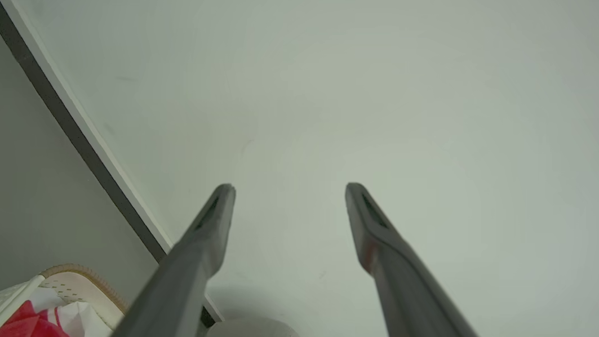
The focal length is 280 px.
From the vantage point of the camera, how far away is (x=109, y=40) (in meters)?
0.50

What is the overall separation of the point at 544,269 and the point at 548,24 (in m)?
0.66

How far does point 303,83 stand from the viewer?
546 mm

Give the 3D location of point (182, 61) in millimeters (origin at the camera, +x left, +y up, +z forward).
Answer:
(228, 208, 521)

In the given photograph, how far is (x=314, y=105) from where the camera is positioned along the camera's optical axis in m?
0.57

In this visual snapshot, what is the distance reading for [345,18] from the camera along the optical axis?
49.7 cm

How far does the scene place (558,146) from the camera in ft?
2.01

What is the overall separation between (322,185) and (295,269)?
0.28 m

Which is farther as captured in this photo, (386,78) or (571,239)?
(571,239)

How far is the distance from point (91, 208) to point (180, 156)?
9.30 inches

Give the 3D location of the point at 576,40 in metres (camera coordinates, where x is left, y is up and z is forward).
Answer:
(-0.522, 0.240, 0.516)

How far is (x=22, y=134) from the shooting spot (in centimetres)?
48.2

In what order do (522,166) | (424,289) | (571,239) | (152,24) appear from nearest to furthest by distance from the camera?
(424,289) → (152,24) → (522,166) → (571,239)

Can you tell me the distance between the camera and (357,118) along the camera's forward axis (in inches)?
22.86

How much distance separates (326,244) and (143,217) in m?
0.48

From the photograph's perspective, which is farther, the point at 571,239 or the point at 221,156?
the point at 571,239

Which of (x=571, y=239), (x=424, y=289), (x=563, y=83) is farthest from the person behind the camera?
(x=571, y=239)

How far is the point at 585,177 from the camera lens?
64.6cm

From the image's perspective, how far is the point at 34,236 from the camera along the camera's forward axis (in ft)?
1.50

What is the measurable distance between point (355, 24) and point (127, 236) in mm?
715

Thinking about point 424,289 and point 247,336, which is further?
point 247,336

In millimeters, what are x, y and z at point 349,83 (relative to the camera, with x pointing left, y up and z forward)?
(-97, 168, 548)

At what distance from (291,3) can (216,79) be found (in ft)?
0.65
